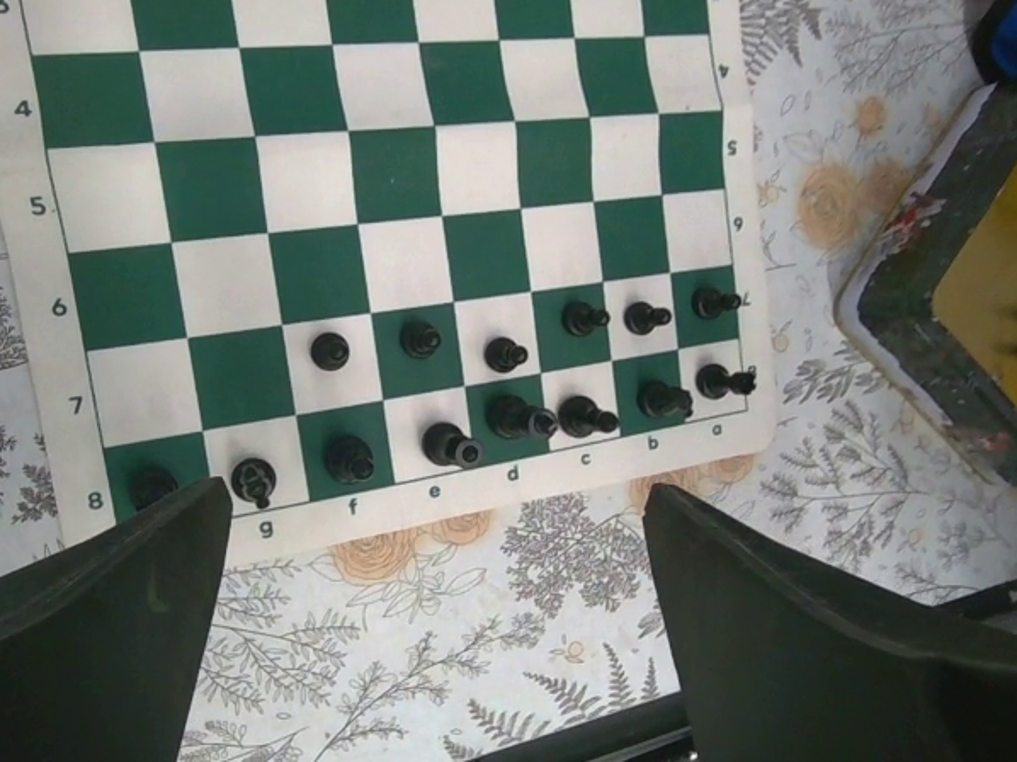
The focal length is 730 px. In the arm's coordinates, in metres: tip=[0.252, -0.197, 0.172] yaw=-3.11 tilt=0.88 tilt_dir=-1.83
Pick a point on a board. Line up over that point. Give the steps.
Board: pixel (300, 164)
Spot straight below the gripper: (317, 431)
Gap right in the image ≈ -0.008 m
Gap up in the image ≈ 0.108 m
Image right, in the arm's axes = (cos(yaw), sin(yaw)) = (cos(-3.11), sin(-3.11)) = (-1.000, -0.032)
Image up, in the arm's axes = (-sin(yaw), cos(yaw)) = (0.032, -1.000)
Move = gap right × image right + gap up × image up = -0.008 × (-1.000, -0.032) + 0.108 × (0.032, -1.000) = (0.011, -0.108) m
Goal = tip + move = (0.252, -0.197) + (0.011, -0.108) = (0.263, -0.305) m
Distance to move = √(0.011² + (-0.108)²) = 0.109 m
Lined up before moving (within 0.02 m)? 0.109 ≥ 0.02, so no
